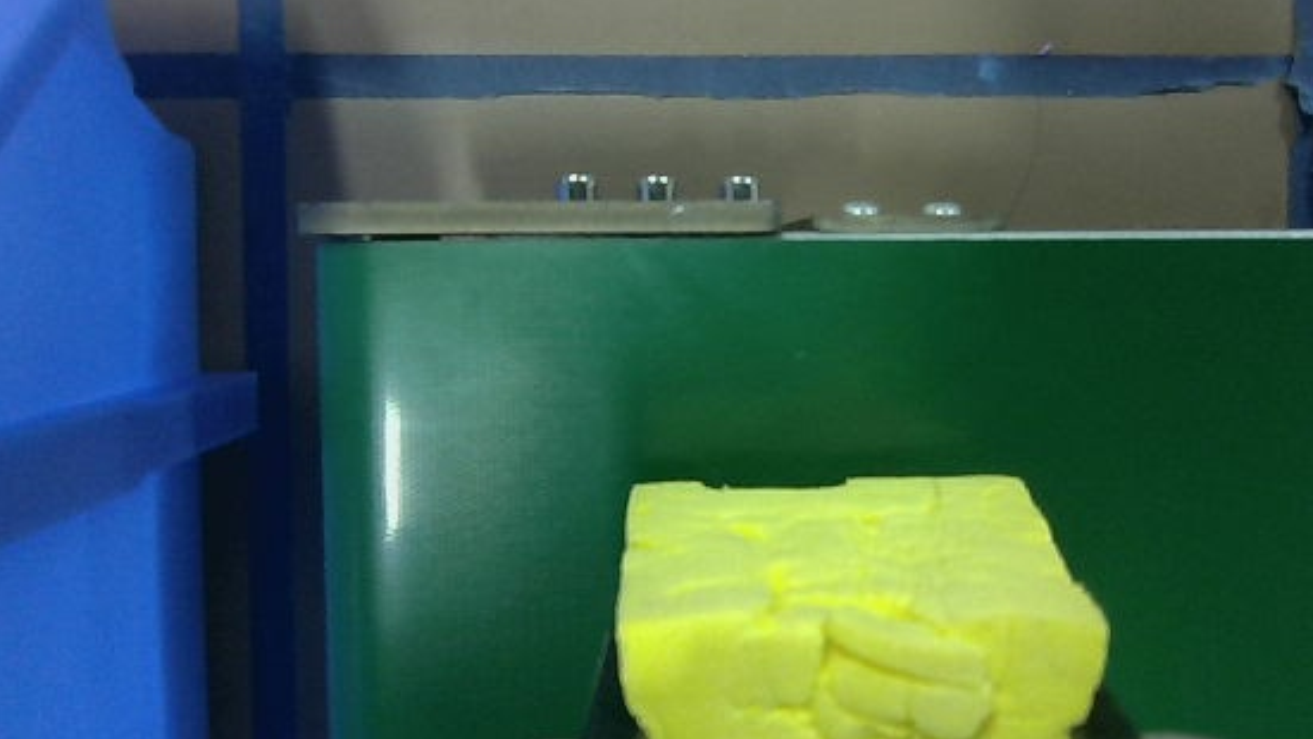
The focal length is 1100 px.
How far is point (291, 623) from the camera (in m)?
0.25
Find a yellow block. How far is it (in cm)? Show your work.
Position in the image: (863, 661)
Endpoints: (620, 667), (1102, 667)
Span in the image = 1102 - 620 = 482 px
Real span ≈ 5.6 cm
Distance = focal length × real span / span in the image = 1100 × 5.6 / 482 = 12.8 cm
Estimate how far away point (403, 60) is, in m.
0.24
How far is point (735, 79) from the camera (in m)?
0.25
